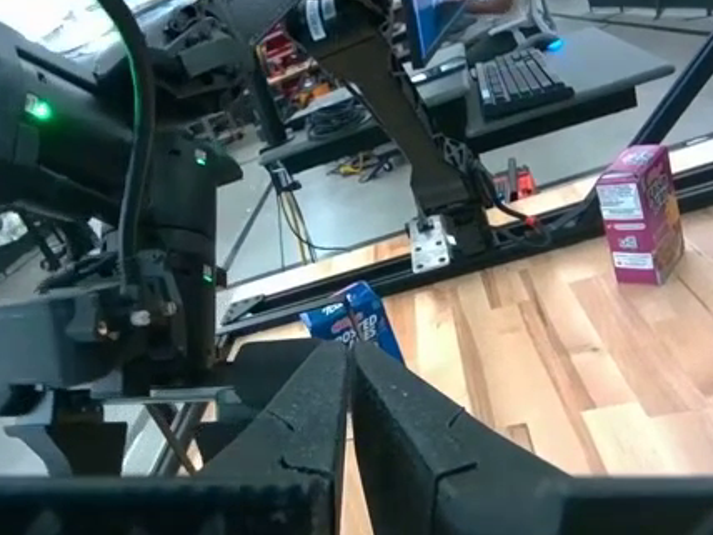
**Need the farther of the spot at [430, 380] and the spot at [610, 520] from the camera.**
the spot at [430, 380]

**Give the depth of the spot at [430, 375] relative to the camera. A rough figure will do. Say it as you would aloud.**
fifty-seven centimetres

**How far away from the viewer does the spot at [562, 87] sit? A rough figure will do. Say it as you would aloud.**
one hundred three centimetres

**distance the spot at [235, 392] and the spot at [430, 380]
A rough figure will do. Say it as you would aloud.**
thirty-seven centimetres

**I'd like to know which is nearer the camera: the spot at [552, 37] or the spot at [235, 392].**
the spot at [235, 392]

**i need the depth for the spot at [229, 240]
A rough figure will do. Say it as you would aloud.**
four hundred twelve centimetres

